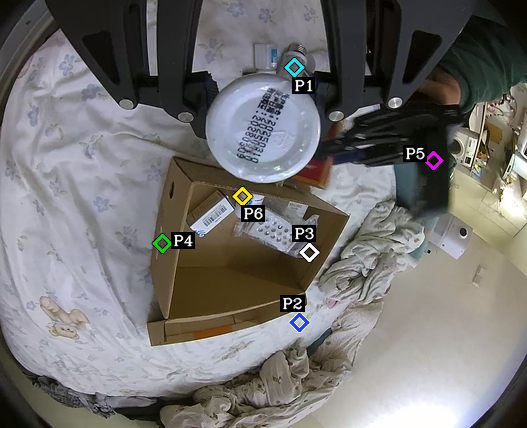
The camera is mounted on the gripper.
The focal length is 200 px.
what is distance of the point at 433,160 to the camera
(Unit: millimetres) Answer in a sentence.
Looking through the camera, the point at 433,160 is about 121 mm away.

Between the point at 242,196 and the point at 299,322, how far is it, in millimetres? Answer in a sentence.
The distance from the point at 299,322 to the point at 242,196 is 748 mm.

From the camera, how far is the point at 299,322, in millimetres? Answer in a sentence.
The scene depth at the point at 299,322 is 776 mm.

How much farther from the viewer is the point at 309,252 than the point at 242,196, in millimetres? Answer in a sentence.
The range offset of the point at 309,252 beyond the point at 242,196 is 123 mm.

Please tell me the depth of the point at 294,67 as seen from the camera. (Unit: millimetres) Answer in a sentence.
The point at 294,67 appears at a camera distance of 213 mm.

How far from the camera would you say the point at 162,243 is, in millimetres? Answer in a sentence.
The camera is separated from the point at 162,243 by 215 mm.

